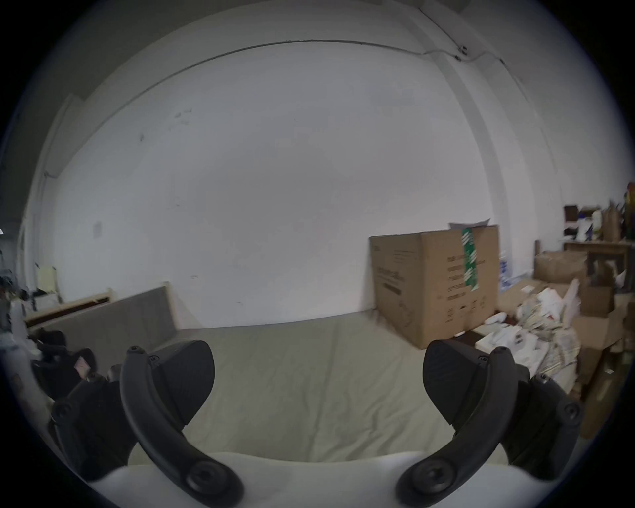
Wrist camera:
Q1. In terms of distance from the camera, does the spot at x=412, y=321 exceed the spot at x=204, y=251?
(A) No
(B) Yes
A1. (A)

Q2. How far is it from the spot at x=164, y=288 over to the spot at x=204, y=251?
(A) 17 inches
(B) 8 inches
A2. (A)

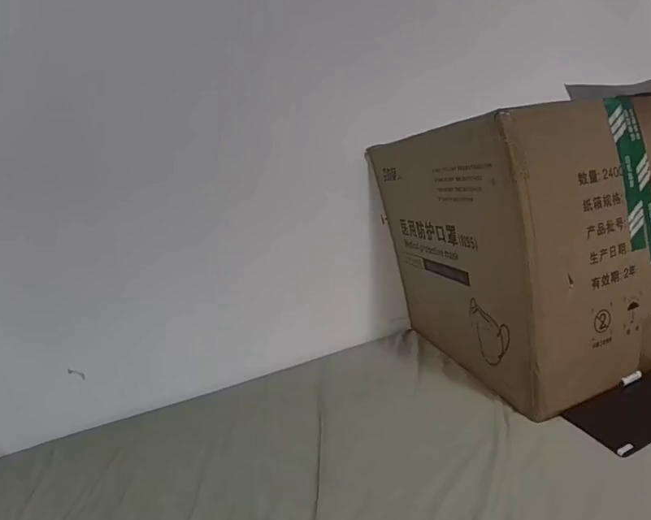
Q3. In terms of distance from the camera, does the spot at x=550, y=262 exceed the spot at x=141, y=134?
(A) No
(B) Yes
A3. (A)

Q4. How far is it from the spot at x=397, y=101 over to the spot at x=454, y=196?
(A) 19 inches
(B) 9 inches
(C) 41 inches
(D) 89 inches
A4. (A)

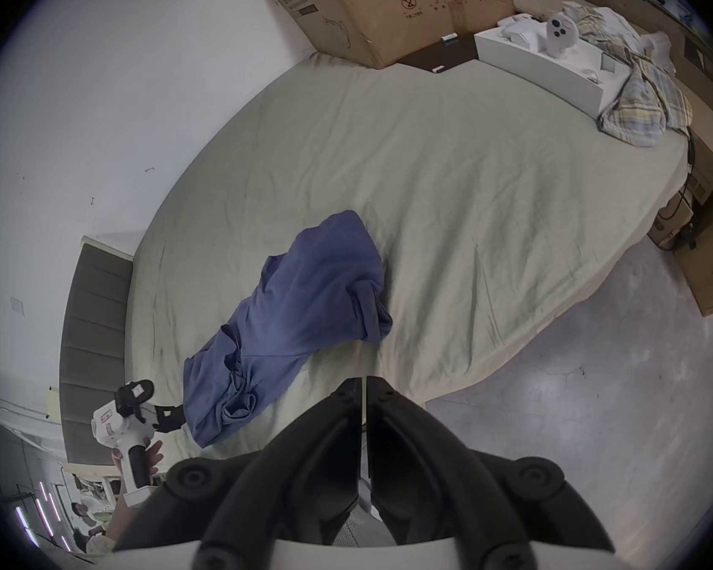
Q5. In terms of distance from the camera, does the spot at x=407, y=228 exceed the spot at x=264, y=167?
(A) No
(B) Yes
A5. (A)

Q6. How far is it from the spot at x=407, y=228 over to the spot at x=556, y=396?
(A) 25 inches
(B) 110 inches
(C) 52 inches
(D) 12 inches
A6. (A)

